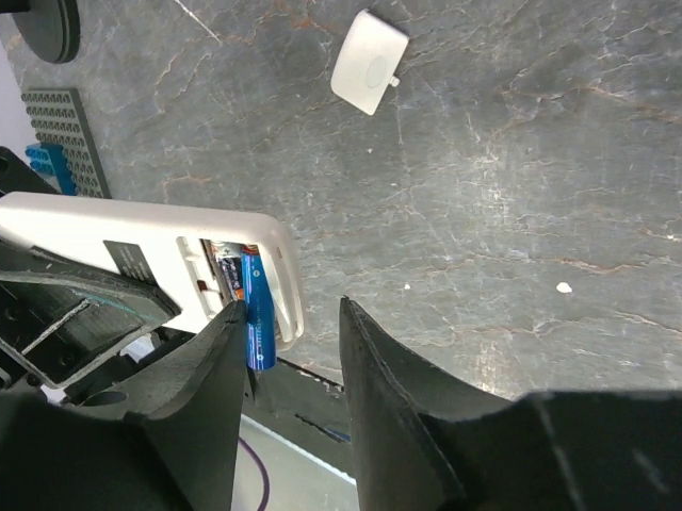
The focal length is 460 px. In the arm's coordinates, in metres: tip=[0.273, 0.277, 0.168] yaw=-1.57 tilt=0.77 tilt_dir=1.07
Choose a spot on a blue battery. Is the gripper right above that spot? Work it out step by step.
Blue battery: at (257, 293)
Going straight down, the gripper lands at: (480, 174)
Error right in the image ≈ -0.012 m
Error up in the image ≈ 0.003 m
Image right, in the arm's axes = (cos(yaw), sin(yaw)) = (cos(-1.57), sin(-1.57)) = (0.001, -1.000)
Image up, in the arm's axes = (-sin(yaw), cos(yaw)) = (1.000, 0.001)
Move = error right * image right + error up * image up = -0.012 * (0.001, -1.000) + 0.003 * (1.000, 0.001) = (0.003, 0.012) m
New position = tip + move = (0.273, 0.277) + (0.003, 0.012) = (0.276, 0.289) m
Distance to move = sqrt(0.003^2 + 0.012^2) = 0.012 m
Lined up (within 0.02 m)? 0.012 < 0.02, so yes
